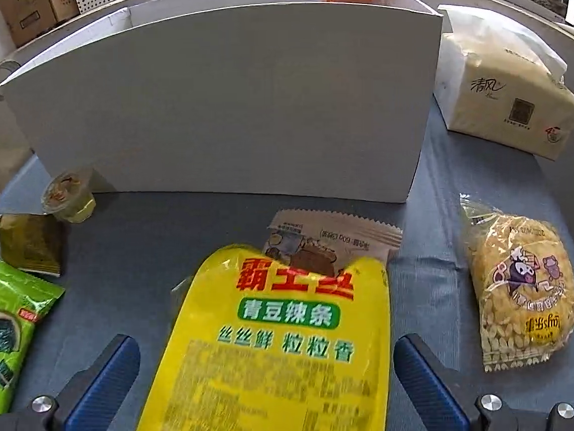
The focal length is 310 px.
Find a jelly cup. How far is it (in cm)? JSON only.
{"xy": [69, 196], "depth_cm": 18.8}
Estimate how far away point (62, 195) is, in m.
0.189
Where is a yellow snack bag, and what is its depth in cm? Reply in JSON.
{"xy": [270, 404], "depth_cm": 8.9}
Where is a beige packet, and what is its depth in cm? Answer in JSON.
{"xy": [335, 236], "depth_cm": 15.3}
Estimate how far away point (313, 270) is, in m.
0.133
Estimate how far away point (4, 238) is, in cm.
16.6
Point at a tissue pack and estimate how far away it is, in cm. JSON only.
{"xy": [506, 93], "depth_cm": 17.4}
